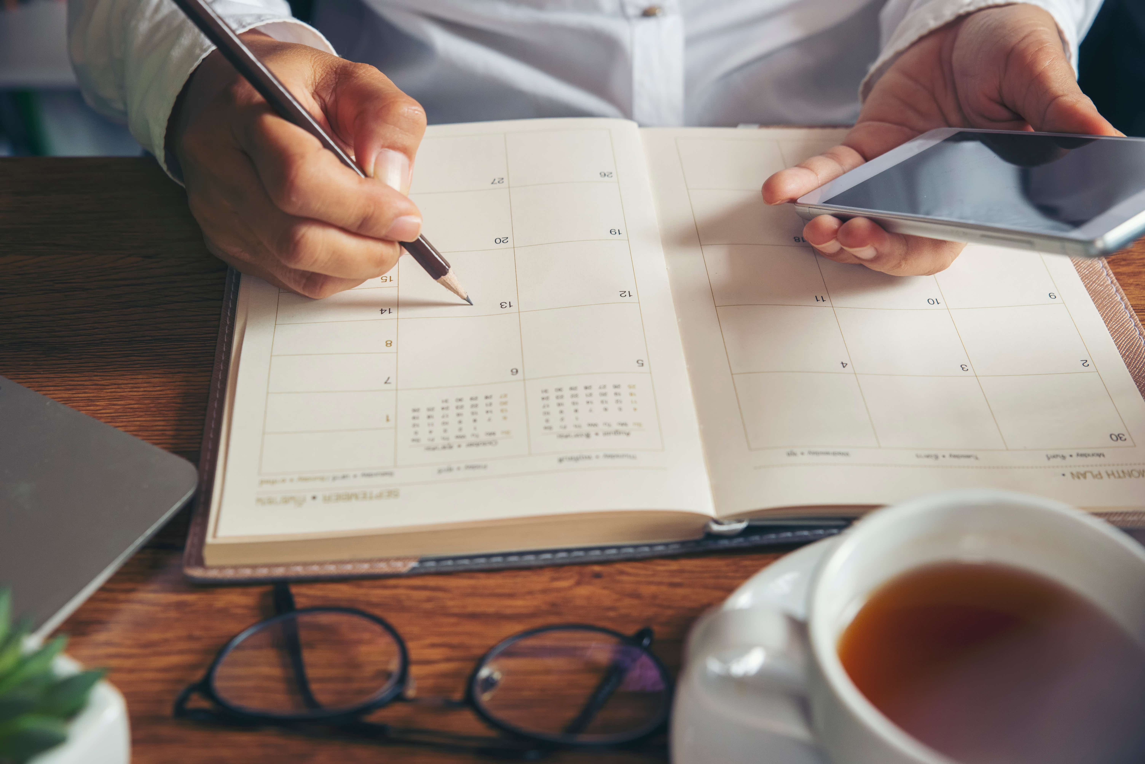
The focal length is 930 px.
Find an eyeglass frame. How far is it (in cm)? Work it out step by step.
Pixel: (402, 685)
Edge pixels: (189, 685), (670, 695)
Size in the image = sqrt((670 - 189)^2 + (695 - 685)^2) = 481 px
True size: about 13.4 cm
Depth = focal length * true size / size in the image = 930 * 13.4 / 481 = 25.9 cm
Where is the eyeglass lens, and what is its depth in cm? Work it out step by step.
Pixel: (574, 687)
Edge pixels: (473, 681), (668, 692)
Size in the image = sqrt((668 - 473)^2 + (692 - 681)^2) = 195 px
True size: about 5.5 cm
Depth = focal length * true size / size in the image = 930 * 5.5 / 195 = 26.2 cm
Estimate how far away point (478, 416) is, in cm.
31.2
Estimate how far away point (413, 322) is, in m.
0.341
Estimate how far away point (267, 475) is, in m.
0.299
